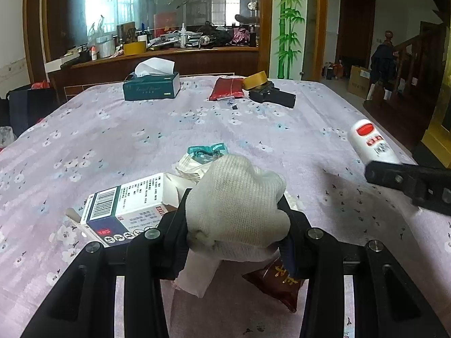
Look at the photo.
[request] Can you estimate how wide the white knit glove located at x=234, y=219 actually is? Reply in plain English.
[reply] To grasp the white knit glove located at x=234, y=219, the gripper must open about 40 mm.
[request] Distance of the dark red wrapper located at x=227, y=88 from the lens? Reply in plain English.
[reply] The camera sees the dark red wrapper located at x=227, y=88 at a depth of 533 mm.
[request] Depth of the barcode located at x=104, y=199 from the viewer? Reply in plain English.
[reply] The barcode located at x=104, y=199 has a depth from the camera of 133 mm.
